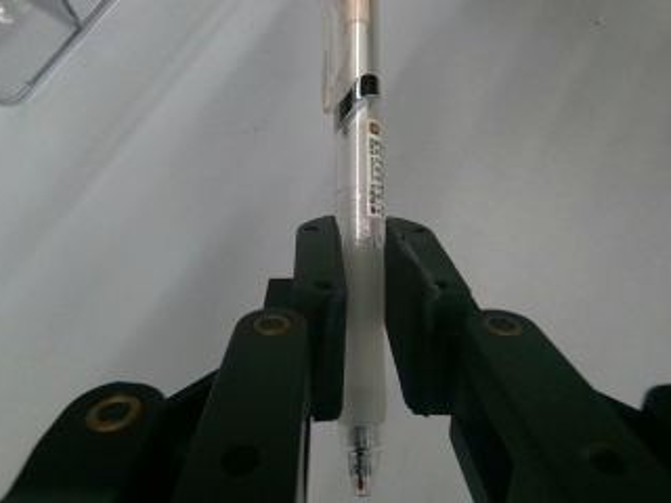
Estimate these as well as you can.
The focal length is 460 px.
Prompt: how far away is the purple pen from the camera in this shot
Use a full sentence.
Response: I can't find the purple pen in this picture.

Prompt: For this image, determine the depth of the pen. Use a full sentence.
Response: The pen has a depth from the camera of 9.8 cm.

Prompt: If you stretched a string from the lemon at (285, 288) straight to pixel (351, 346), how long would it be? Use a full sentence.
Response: I can't find the lemon in this picture.

